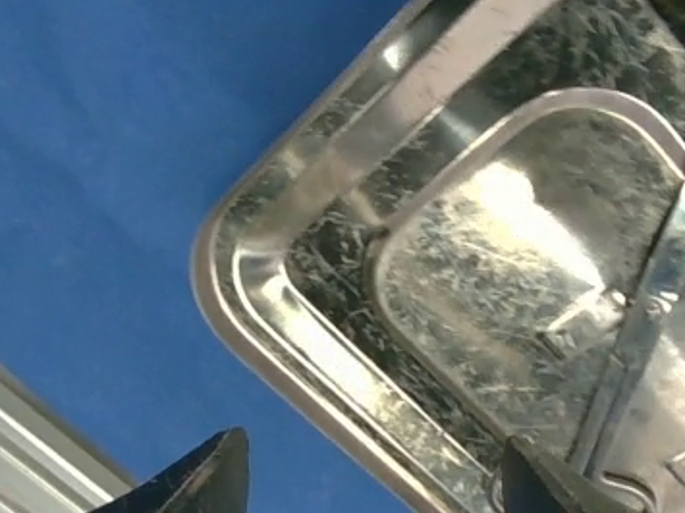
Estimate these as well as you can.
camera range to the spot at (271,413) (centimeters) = 24.5
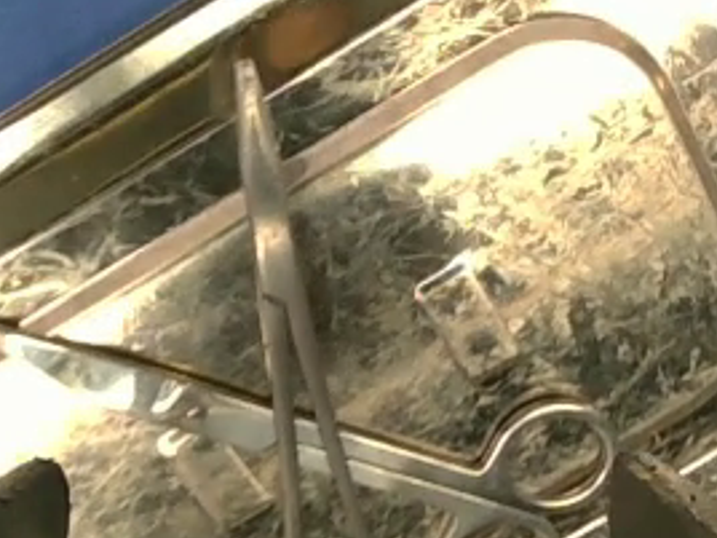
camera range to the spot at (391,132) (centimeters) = 19.3
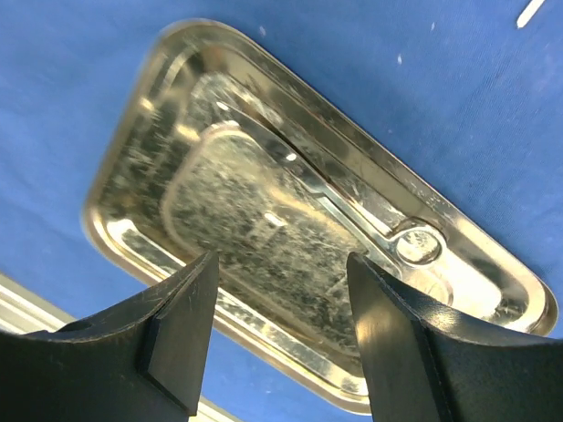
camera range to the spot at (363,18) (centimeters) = 14.1
